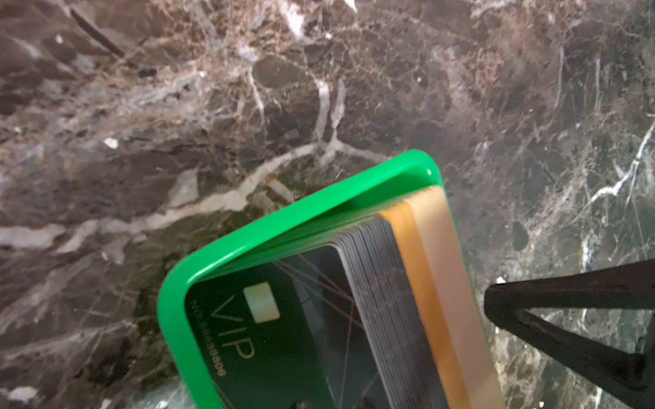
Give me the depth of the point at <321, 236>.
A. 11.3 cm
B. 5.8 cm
A. 11.3 cm
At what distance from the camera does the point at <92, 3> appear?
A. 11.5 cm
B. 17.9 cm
A. 11.5 cm
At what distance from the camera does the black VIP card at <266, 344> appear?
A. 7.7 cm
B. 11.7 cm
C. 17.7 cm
B. 11.7 cm
